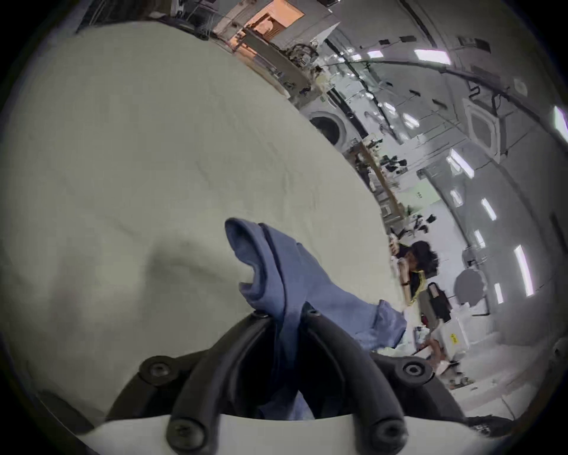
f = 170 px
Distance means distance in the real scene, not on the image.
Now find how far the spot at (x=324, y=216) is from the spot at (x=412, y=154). 735.9 centimeters
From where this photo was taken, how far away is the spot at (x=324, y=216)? 41.5 centimeters
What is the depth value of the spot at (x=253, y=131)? 33.0 centimeters
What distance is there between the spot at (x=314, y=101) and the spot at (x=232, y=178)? 139.3 centimeters
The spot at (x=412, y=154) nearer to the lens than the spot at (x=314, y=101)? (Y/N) N
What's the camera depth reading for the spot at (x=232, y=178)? 23.4 centimeters
